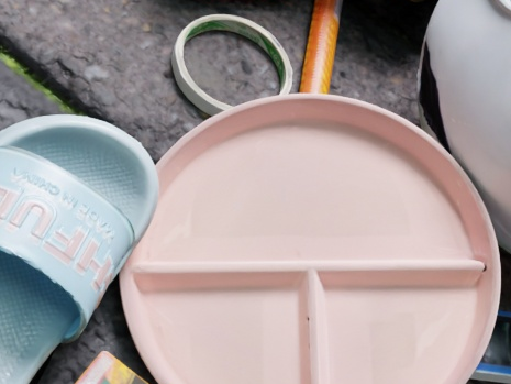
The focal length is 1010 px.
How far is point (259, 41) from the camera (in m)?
0.71
